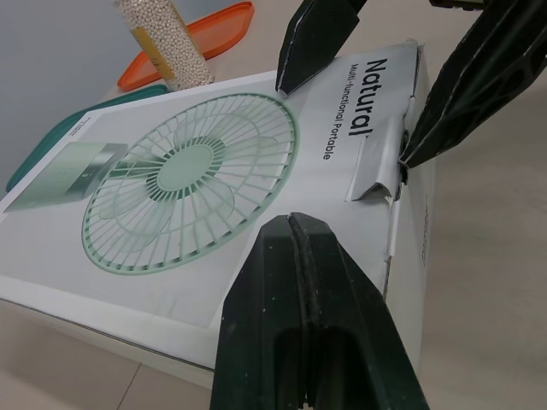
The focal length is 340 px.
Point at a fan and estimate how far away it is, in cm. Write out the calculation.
Location: (200, 177)
Edge pixels: (90, 260), (288, 111)
Size in pixels = √((288 - 90)² + (260 - 111)²) = 248 px
Actual size ≈ 10.8 cm
Distance from the camera = focal length × actual size / size in pixels = 340 × 10.8 / 248 = 14.8 cm
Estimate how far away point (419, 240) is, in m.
0.138
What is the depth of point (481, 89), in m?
0.093
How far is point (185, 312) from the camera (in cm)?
10.4
